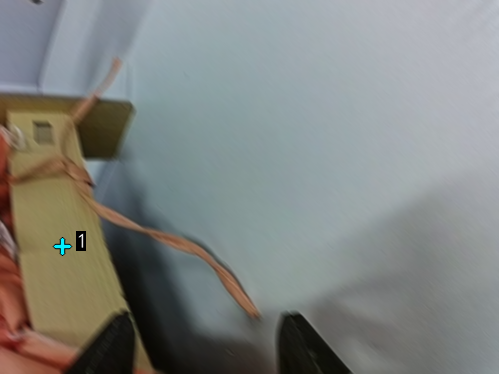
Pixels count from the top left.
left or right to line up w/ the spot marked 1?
Left.
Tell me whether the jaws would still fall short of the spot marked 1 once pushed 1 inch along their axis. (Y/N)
Y.
